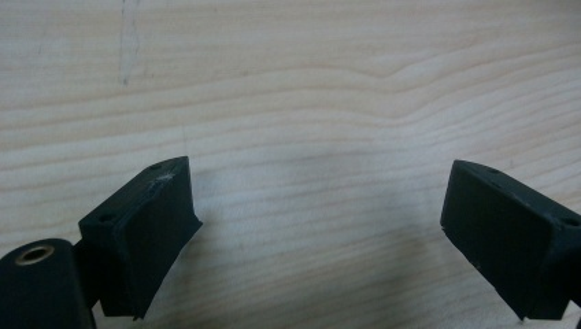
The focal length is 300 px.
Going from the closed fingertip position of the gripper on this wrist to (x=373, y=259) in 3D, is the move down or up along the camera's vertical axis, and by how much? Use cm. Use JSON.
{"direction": "down", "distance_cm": 2.5}

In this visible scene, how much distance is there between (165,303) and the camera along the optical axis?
9.3cm

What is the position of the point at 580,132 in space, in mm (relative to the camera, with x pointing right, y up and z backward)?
(131, 15, -134)

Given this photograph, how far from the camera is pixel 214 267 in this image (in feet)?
0.326

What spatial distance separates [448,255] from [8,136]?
0.579ft

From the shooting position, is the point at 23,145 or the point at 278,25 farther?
the point at 278,25

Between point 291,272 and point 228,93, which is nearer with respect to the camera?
point 291,272

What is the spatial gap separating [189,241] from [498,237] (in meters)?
0.091

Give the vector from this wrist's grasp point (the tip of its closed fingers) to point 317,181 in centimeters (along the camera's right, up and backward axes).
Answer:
(0.1, 0.1, -0.3)

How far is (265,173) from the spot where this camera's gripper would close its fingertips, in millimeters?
20

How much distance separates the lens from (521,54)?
0.158 m

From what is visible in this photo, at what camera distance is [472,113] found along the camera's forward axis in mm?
137

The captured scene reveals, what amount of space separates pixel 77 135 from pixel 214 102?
0.057 metres

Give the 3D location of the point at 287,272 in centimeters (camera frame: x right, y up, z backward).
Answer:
(-0.1, -3.6, -10.0)

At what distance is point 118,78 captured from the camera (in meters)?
0.138

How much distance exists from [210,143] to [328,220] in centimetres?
5.7

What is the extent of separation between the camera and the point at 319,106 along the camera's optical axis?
0.135 metres

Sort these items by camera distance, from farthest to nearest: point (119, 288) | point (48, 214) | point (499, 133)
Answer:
point (499, 133) → point (48, 214) → point (119, 288)

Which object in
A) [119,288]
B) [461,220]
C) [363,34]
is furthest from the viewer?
[363,34]

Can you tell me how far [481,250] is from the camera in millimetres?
76

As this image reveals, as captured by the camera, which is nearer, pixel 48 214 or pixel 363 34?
pixel 48 214

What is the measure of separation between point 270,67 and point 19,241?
119mm

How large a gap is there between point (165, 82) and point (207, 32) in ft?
0.130

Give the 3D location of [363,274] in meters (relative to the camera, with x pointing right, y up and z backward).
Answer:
(0.025, -0.037, -0.100)

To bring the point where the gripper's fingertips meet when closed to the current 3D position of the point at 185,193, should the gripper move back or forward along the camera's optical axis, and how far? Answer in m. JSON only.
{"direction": "back", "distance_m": 0.028}

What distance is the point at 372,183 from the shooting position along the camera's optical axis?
0.117 metres

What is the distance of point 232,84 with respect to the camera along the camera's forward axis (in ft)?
0.456
